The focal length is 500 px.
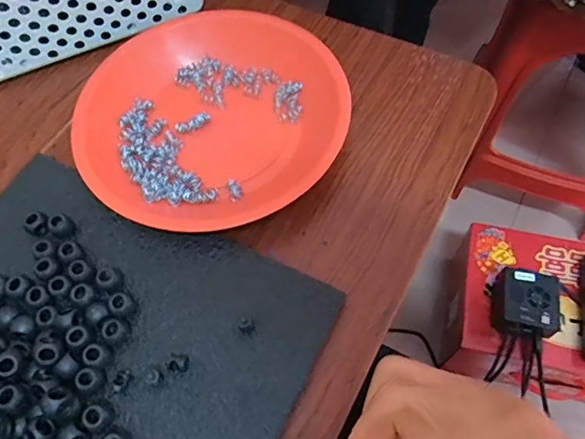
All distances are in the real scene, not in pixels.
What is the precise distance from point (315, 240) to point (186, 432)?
140 millimetres

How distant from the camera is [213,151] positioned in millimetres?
369

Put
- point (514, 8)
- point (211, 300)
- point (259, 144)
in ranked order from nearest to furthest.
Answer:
1. point (211, 300)
2. point (259, 144)
3. point (514, 8)

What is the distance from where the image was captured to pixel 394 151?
364mm

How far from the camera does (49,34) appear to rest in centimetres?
39.5

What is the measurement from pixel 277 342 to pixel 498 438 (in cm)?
13.9

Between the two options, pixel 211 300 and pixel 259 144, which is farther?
pixel 259 144

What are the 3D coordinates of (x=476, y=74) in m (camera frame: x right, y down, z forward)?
(0.146, -0.115, 0.391)

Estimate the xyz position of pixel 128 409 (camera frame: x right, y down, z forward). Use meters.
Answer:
(-0.092, 0.106, 0.279)

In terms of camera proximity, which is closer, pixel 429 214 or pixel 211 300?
pixel 211 300

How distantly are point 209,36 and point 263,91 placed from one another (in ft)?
0.222

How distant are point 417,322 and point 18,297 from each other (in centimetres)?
68.0

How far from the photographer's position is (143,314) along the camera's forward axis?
306 millimetres

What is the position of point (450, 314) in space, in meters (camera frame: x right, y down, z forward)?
(0.255, 0.154, 0.799)

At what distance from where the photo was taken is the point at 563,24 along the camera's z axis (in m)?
0.595

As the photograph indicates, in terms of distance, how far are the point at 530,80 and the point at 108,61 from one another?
2.924ft

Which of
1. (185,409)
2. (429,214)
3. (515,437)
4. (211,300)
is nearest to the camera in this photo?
(515,437)

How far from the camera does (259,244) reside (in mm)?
332

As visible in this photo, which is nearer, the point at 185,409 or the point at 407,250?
the point at 185,409

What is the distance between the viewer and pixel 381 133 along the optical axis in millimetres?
372

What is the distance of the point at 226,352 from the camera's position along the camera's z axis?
11.42 inches

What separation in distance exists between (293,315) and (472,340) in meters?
0.461

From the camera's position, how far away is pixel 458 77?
0.391 meters
